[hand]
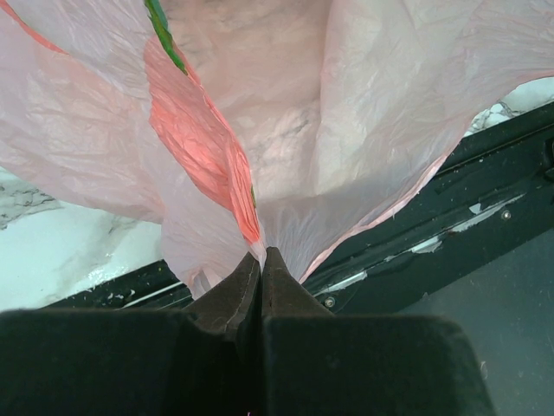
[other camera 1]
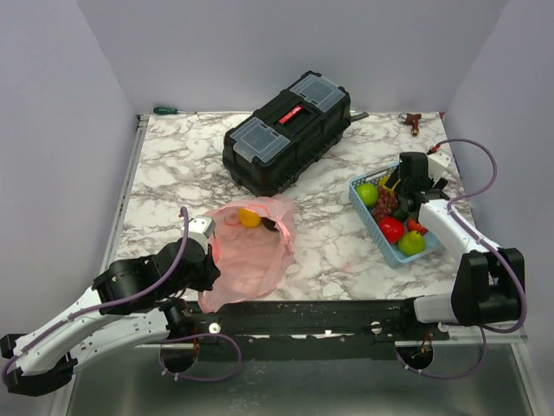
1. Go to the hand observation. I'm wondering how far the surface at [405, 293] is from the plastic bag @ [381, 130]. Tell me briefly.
Straight line: 18.0cm.
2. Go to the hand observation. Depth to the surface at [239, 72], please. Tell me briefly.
Maybe 29.5cm.
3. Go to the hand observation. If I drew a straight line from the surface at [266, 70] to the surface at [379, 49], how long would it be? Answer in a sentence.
That's roughly 10.6cm.
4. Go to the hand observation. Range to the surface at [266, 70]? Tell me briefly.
Somewhere near 30.0cm.
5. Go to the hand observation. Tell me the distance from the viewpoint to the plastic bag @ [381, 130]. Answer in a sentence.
That's 32.4cm.
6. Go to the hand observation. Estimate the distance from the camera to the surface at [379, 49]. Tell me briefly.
30.6cm.
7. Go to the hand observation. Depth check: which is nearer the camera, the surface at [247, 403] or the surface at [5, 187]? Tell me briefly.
The surface at [247, 403], I think.
